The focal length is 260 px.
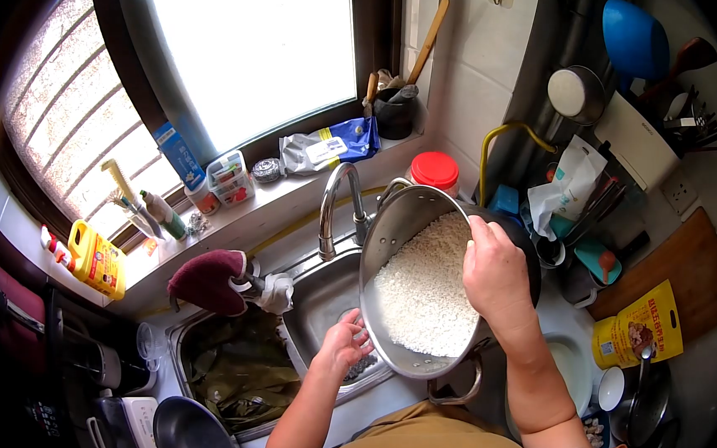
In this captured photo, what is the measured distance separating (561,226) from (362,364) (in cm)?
63.1

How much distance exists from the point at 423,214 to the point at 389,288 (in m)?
0.172

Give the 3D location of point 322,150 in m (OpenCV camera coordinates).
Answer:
(-0.092, -0.183, 0.620)

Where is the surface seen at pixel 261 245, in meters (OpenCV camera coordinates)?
(-0.256, 0.056, 0.638)

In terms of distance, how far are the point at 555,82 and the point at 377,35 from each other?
46.5 centimetres

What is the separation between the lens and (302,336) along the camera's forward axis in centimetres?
66.8

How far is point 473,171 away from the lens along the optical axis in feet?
2.054

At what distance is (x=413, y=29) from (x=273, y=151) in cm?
51.2

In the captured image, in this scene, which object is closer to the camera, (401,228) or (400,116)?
(401,228)

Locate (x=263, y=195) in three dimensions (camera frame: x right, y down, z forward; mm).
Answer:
(-237, -70, 605)

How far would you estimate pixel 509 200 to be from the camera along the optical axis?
0.585m

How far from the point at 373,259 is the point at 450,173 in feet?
0.876

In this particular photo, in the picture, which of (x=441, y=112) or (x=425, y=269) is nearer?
(x=425, y=269)

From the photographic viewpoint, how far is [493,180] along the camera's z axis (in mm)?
651

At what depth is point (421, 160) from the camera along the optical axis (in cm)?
58.3

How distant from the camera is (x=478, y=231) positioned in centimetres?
25.7

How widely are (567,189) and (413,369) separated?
0.482 meters

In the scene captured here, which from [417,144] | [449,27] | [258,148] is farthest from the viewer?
[417,144]

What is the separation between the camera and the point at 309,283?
71.3cm

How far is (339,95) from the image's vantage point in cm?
62.9

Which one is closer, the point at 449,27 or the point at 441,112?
the point at 449,27

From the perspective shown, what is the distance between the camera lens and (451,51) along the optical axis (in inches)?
18.39

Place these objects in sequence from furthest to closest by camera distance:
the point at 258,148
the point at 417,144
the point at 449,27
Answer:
the point at 417,144 > the point at 258,148 > the point at 449,27
